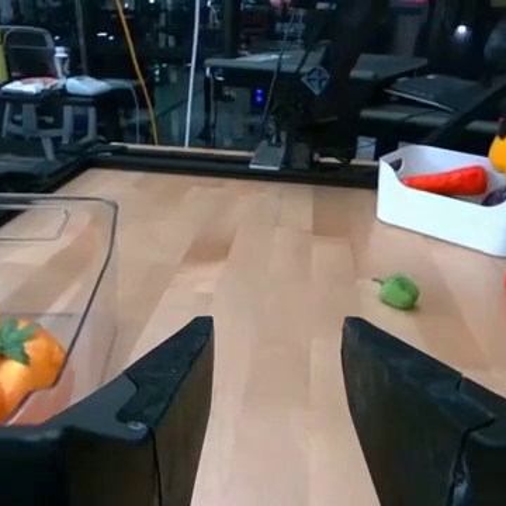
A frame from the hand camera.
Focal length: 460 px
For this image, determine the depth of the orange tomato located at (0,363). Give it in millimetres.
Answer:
257 millimetres
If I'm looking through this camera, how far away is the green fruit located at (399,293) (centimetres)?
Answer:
43.2 centimetres
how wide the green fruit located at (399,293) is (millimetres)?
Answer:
35 millimetres
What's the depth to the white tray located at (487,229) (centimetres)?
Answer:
53.7 centimetres
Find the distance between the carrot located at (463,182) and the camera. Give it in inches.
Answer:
24.7 inches
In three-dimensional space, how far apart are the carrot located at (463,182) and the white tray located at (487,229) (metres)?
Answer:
0.115 metres
